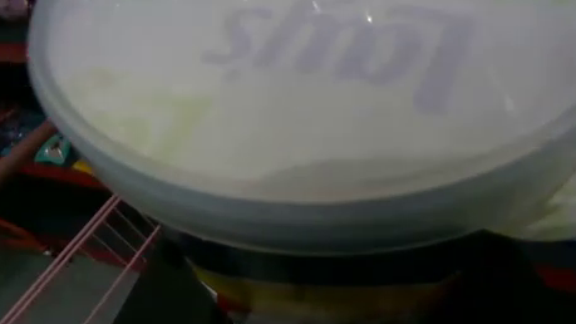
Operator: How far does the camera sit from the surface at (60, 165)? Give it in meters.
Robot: Roughly 1.11 meters.
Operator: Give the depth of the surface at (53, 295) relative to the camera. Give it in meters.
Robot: Roughly 1.45 meters.
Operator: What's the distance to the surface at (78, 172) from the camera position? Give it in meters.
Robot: Roughly 1.06 meters.
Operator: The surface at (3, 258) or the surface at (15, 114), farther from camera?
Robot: The surface at (3, 258).
